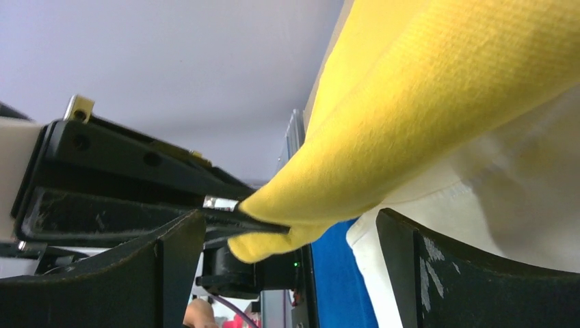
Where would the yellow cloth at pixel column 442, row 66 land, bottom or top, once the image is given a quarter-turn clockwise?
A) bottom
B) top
A
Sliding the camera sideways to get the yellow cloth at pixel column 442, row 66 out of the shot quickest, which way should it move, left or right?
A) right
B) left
B
